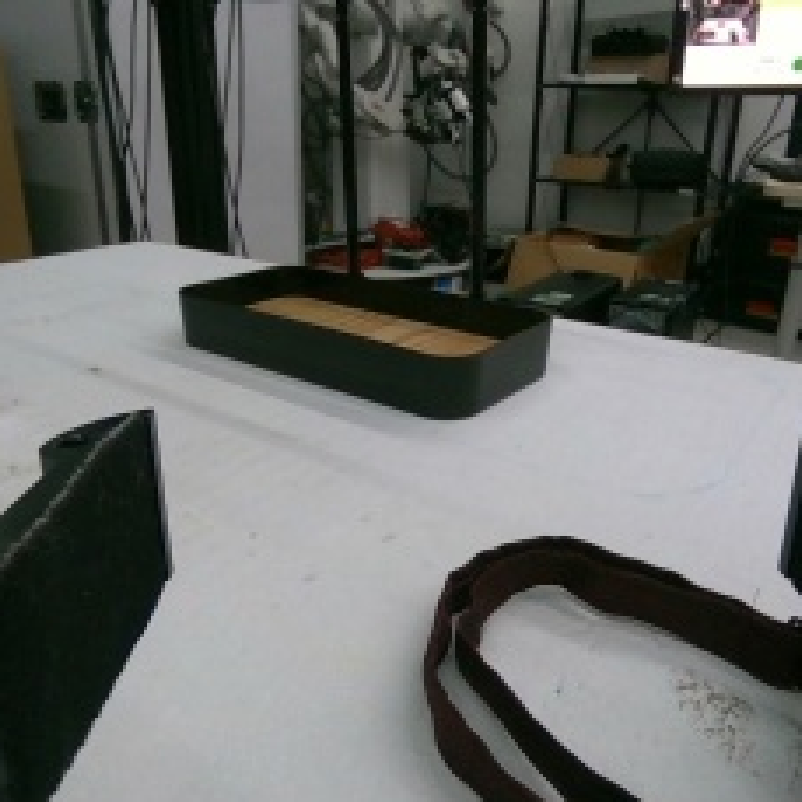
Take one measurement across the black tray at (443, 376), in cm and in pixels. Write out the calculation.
True span ≈ 19.9 cm
Opposite edges: (184, 308), (542, 374)
Span in pixels = √((542 - 184)² + (374 - 308)²) = 364 px
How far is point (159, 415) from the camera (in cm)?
34.2
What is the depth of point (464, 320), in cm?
42.8
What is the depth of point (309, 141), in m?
2.912
